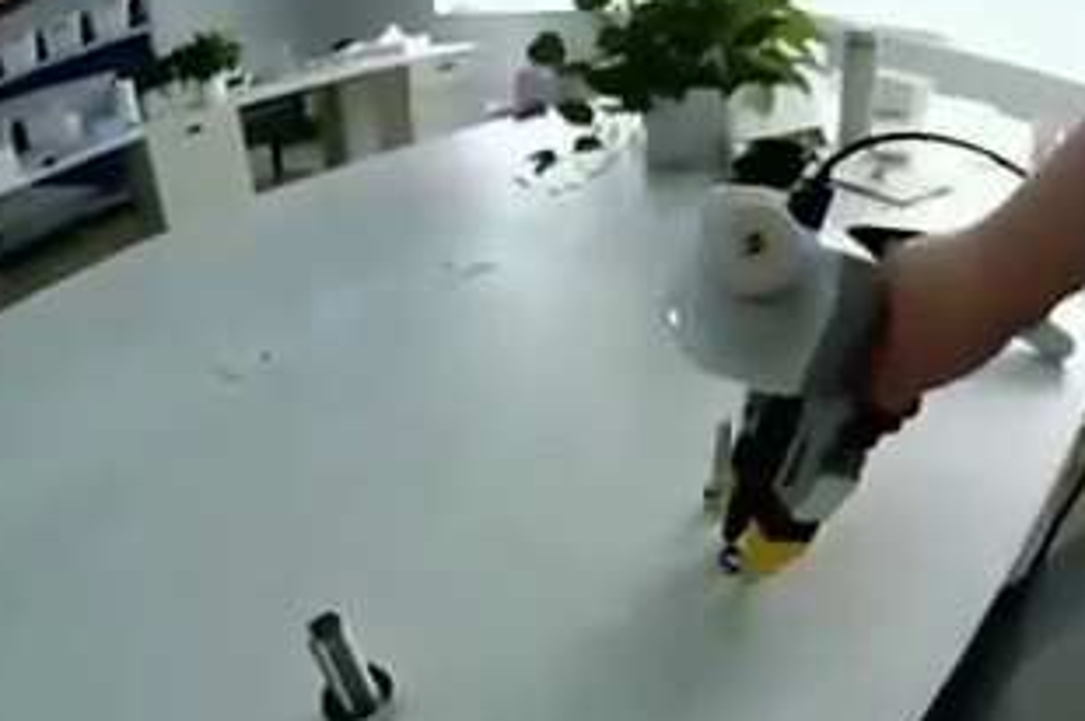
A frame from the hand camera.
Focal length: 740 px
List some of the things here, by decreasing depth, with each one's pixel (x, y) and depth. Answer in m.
- green potted plant: [201, 61]; 2.662 m
- white bottle: [859, 71]; 1.086 m

